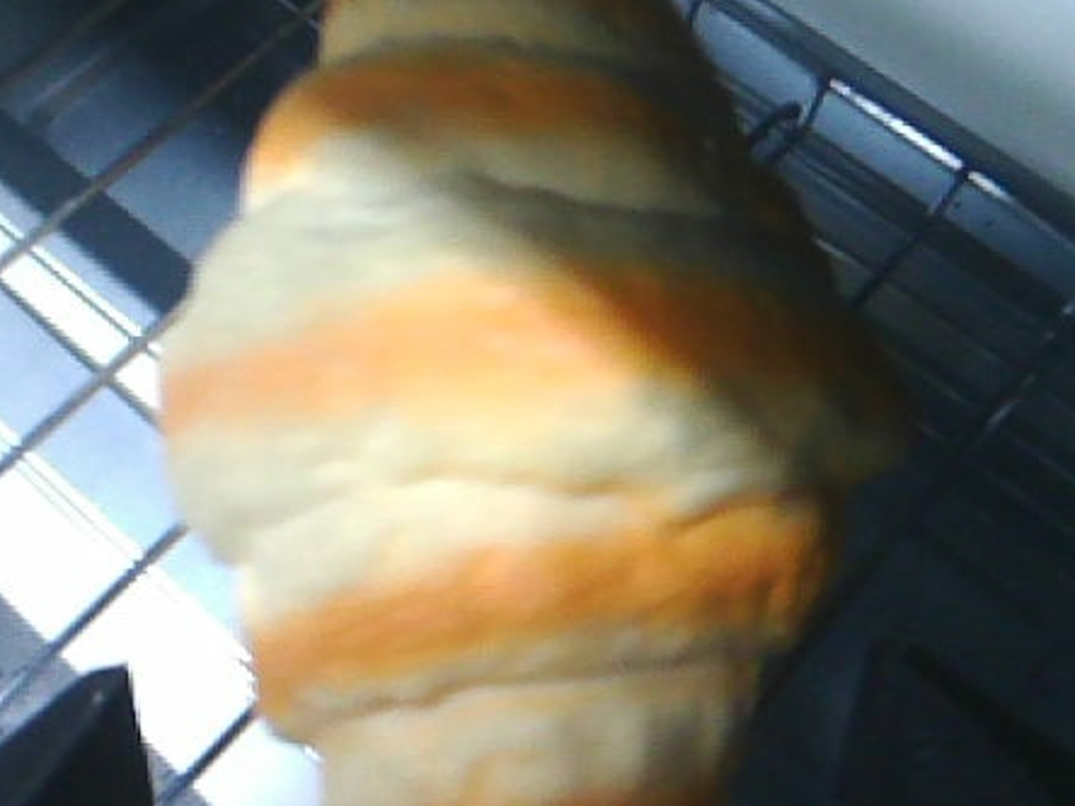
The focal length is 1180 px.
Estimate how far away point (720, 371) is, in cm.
11.5
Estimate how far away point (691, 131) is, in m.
0.131
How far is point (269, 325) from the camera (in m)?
0.117
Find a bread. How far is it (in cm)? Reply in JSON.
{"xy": [497, 468], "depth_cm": 10.8}
